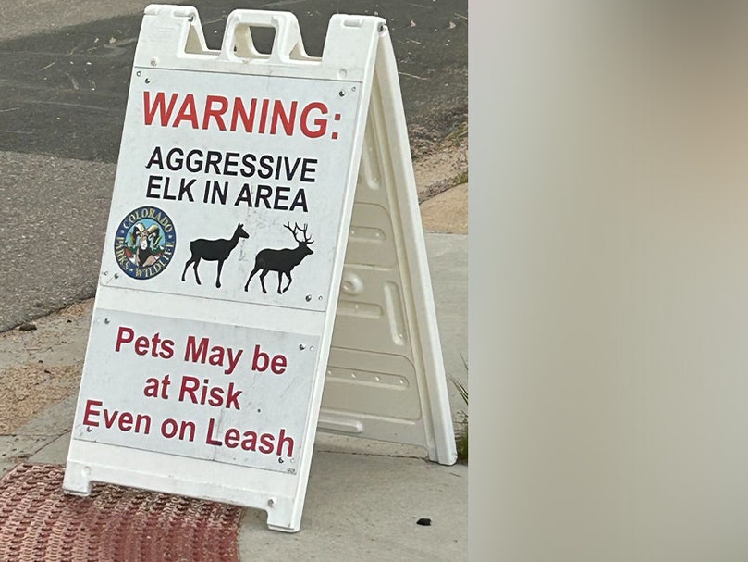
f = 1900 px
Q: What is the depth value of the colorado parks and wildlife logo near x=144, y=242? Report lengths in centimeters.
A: 440.8 centimeters
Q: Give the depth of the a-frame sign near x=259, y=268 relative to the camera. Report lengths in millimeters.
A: 4284 millimeters
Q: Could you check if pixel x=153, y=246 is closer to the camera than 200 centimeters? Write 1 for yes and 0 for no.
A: 0
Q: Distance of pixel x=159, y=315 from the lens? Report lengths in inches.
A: 171.1 inches
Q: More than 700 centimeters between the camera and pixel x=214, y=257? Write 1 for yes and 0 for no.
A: 0
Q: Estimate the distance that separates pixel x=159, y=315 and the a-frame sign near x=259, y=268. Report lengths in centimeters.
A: 25.8 centimeters
